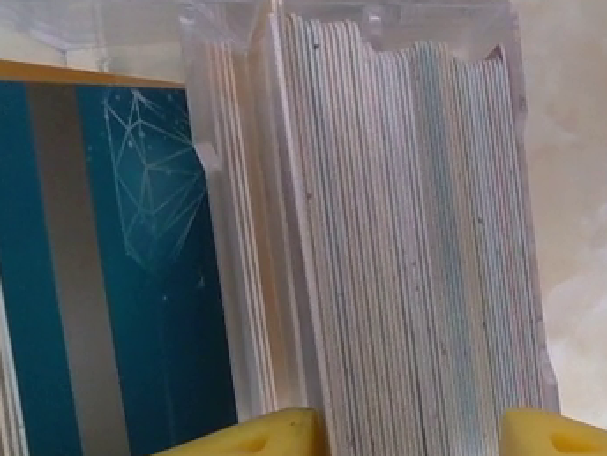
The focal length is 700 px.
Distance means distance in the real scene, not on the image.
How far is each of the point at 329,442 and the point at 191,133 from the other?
47 mm

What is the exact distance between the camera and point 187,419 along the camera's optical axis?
10.3 cm

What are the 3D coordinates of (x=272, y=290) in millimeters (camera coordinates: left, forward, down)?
(4, 104, 9)

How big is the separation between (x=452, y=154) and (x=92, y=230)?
2.06 inches

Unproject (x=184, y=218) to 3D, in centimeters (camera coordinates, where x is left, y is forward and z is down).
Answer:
(1.7, 10.4, -0.2)

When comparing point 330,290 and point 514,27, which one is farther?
point 514,27

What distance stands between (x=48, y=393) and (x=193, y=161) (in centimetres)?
3.6

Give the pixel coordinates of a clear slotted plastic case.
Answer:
(374,13)

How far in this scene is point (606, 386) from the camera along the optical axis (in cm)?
19.8

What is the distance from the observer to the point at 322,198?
95 millimetres

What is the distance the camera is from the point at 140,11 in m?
0.16

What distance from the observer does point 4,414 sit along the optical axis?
0.09 meters

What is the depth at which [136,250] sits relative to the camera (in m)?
0.10

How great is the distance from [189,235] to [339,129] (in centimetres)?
2.7

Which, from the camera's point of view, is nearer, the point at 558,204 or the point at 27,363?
the point at 27,363

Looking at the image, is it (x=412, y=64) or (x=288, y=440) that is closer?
(x=288, y=440)

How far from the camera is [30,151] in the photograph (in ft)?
0.30

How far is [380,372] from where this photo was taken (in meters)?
0.10
